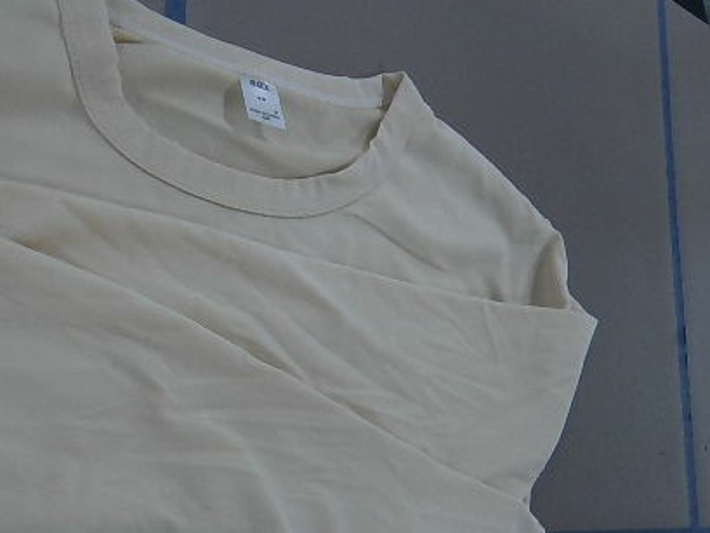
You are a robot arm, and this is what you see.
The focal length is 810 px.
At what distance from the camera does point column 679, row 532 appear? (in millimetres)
527mm
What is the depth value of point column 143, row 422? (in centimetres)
30.0cm
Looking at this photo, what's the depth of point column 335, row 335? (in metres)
0.370m
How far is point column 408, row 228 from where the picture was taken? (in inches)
16.5in
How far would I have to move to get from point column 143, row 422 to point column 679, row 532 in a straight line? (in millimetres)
384mm
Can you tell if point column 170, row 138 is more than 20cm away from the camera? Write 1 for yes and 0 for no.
1
